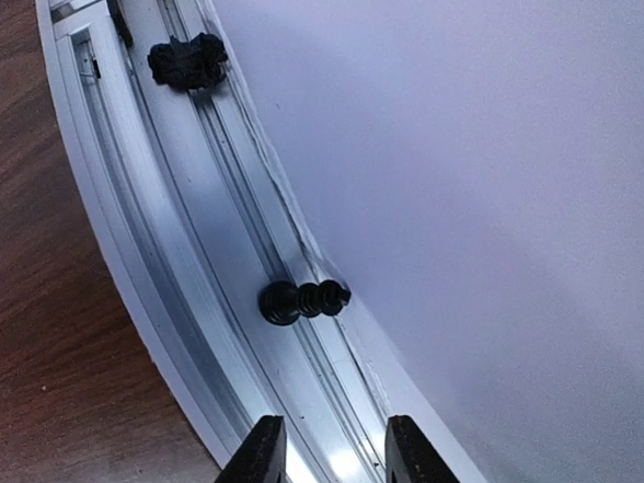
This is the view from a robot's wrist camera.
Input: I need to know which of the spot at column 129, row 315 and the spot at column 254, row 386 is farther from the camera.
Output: The spot at column 254, row 386 is further.
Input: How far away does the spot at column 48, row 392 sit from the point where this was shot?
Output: The spot at column 48, row 392 sits about 0.096 metres away.
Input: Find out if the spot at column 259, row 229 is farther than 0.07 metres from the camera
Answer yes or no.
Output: yes
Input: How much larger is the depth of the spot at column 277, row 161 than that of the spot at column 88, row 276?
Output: Looks like 0.041 metres.
